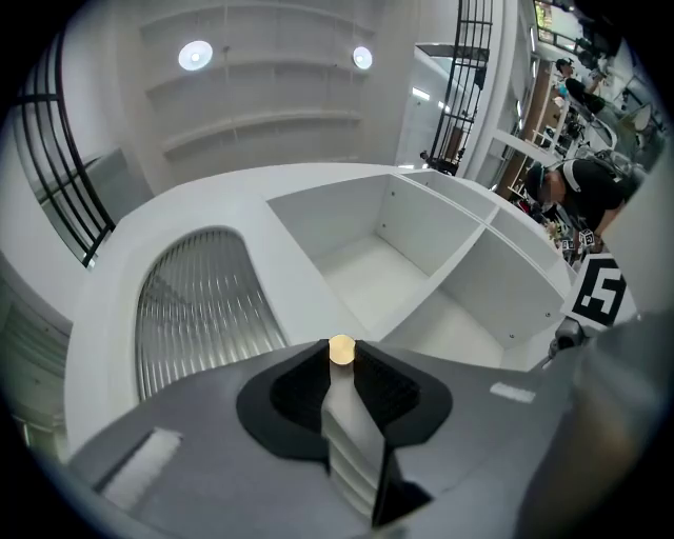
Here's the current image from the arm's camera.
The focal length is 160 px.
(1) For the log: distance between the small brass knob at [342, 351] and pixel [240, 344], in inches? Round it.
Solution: approx 3 in
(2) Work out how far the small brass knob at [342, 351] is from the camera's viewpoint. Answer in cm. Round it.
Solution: Estimated at 11 cm.
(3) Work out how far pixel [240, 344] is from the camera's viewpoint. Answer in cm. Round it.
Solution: Pixel [240, 344] sits about 11 cm away.
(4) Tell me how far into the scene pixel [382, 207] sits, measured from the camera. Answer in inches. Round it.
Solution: The camera is 21 in from pixel [382, 207].
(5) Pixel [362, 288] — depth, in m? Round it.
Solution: The camera is 0.44 m from pixel [362, 288].
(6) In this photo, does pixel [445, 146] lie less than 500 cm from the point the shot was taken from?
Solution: Yep
